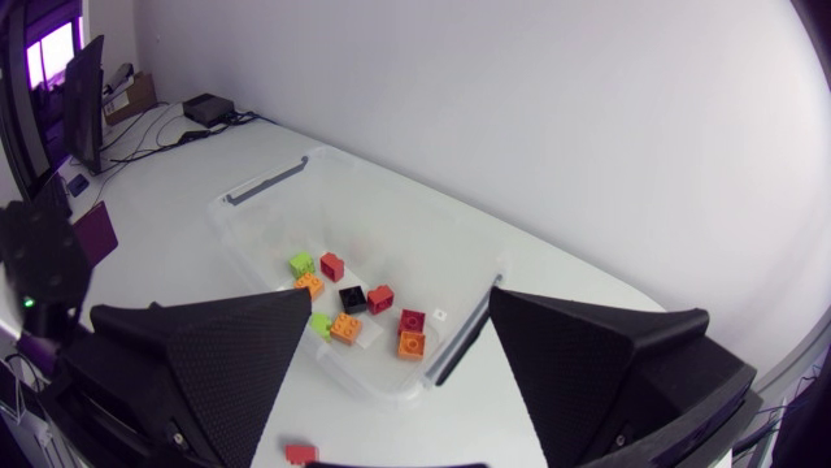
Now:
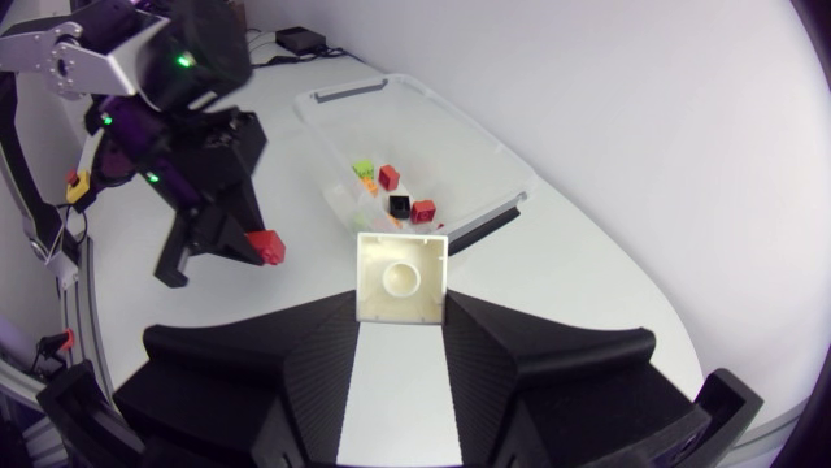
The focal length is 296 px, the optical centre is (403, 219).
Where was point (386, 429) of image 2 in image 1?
out of view
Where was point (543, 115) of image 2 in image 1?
[482, 148]
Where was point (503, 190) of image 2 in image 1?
[471, 266]
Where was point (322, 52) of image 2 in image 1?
[232, 120]
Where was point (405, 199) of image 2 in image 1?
[357, 289]
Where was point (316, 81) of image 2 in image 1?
[230, 156]
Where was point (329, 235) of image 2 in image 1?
hidden
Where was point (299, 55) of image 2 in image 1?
[209, 127]
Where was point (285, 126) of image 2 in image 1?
[206, 220]
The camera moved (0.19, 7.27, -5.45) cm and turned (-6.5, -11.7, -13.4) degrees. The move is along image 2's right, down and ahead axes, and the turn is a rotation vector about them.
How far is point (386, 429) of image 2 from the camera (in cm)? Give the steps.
Same point in image 1: out of view, so can't triangulate
Depth by eye ~ 27.2 cm
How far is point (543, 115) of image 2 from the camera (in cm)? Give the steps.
Same point in image 1: (482, 148)
Lens distortion: too large to triangulate
Depth by eye ~ 53.3 cm
